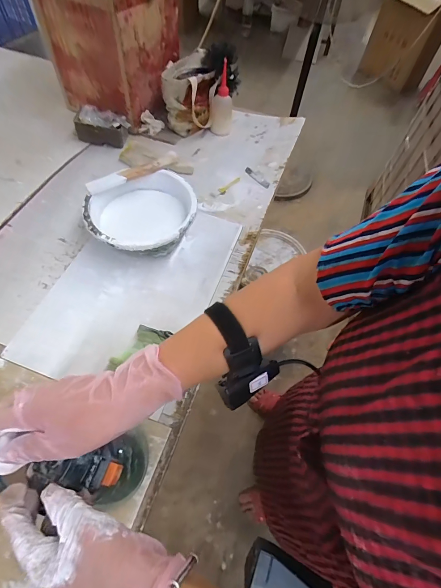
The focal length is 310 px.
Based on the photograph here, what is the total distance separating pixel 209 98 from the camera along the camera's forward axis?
870 millimetres

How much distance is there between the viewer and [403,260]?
8.53 inches

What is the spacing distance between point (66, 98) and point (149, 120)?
28.2cm

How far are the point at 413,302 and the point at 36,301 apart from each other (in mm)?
621

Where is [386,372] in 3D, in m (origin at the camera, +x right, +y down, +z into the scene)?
(0.115, 0.054, 0.213)

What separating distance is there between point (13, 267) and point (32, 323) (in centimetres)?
14.8

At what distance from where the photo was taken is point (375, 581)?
0.663 ft

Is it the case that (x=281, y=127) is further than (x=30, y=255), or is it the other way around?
(x=281, y=127)

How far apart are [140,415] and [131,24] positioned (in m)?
0.85

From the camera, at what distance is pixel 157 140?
87.5 cm

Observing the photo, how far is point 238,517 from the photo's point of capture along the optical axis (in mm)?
1001

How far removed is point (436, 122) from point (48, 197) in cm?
130.6

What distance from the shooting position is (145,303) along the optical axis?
59.2cm

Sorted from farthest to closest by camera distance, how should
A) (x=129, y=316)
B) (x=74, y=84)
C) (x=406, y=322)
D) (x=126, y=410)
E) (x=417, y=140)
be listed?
(x=417, y=140) → (x=74, y=84) → (x=129, y=316) → (x=126, y=410) → (x=406, y=322)

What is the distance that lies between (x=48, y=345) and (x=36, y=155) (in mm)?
543

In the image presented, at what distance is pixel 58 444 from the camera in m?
0.25

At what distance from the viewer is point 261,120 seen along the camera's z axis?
0.96 m

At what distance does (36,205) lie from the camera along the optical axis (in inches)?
28.00

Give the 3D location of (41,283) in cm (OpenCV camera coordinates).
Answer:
(-36.0, -2.0, 61.3)

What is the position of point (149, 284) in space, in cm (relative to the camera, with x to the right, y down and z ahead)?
(-14.1, -1.8, 60.6)

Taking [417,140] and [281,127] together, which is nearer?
[281,127]

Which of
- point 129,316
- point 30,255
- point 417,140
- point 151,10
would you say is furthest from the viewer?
point 417,140

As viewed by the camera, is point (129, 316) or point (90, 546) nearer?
point (90, 546)
